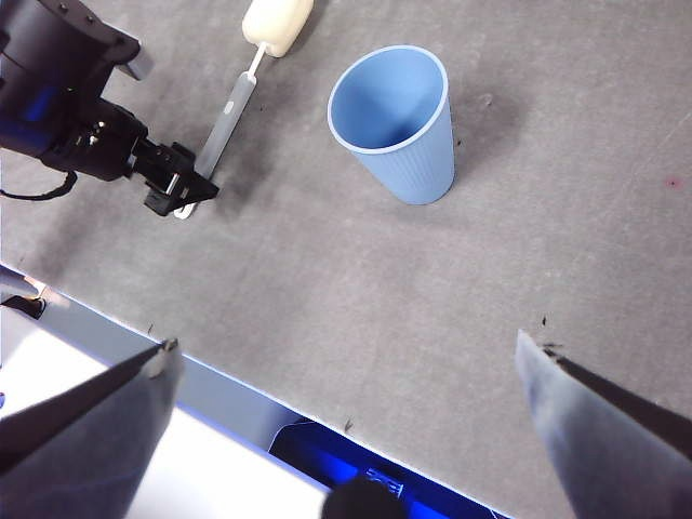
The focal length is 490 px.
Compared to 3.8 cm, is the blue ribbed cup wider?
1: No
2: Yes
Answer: 2
